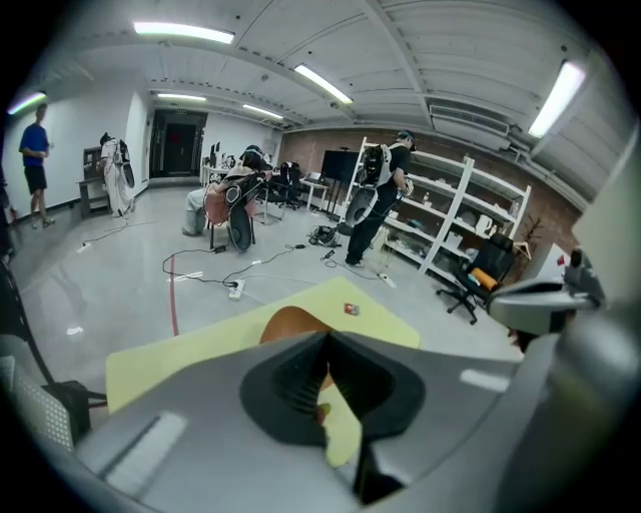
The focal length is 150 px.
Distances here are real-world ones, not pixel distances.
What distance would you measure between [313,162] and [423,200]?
3594 millimetres

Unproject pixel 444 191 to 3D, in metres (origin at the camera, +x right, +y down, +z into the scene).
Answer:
(2.076, -1.128, 2.137)

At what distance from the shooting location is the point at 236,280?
3.589 ft

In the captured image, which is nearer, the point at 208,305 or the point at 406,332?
the point at 406,332

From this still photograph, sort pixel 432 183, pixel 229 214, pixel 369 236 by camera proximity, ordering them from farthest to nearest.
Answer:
pixel 432 183 → pixel 369 236 → pixel 229 214

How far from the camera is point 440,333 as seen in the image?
116.2 cm

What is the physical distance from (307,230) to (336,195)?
69.09 inches

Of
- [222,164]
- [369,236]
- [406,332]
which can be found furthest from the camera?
[222,164]

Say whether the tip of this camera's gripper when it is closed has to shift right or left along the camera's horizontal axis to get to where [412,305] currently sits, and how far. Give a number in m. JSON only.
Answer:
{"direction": "right", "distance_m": 0.923}

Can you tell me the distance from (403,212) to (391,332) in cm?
285.0

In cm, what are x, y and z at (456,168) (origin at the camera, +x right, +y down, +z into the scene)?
(208.2, -139.6, 176.2)

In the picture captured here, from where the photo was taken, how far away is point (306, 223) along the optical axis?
2.900 m

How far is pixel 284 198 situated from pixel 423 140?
300.8 centimetres

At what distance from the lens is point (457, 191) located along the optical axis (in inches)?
67.96

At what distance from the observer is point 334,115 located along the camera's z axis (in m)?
3.433

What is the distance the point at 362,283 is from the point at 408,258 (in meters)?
1.679

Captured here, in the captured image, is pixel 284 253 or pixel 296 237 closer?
pixel 284 253

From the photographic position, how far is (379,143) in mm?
2943

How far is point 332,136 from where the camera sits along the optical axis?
3.763 meters

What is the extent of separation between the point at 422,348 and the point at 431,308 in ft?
2.222

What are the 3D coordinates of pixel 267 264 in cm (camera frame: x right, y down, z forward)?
(-57.6, 8.0, 144.8)

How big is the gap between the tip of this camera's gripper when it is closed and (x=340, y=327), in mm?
462

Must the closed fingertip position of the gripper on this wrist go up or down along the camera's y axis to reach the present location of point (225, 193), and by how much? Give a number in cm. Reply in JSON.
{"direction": "up", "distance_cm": 59.7}

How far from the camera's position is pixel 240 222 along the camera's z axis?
1423 mm

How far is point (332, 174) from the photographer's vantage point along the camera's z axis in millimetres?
3563

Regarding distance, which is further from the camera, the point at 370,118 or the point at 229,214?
the point at 370,118

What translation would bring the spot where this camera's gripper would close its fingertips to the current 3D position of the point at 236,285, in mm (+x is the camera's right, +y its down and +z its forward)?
(-686, 169, 936)
